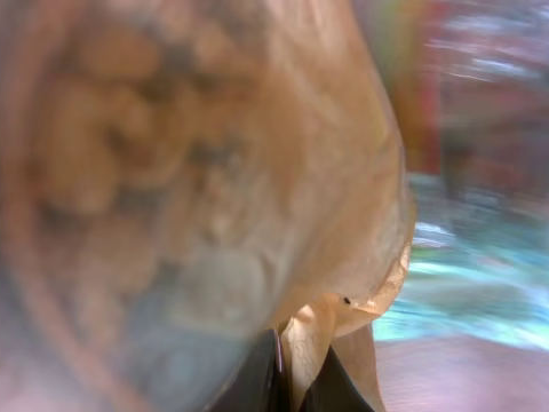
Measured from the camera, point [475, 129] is 20.6 cm away.
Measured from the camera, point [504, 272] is 21.6 cm away.
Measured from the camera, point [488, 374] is 23.5 cm away.
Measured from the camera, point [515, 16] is 18.4 cm away.
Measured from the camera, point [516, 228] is 20.8 cm away.
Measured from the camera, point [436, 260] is 23.3 cm away.
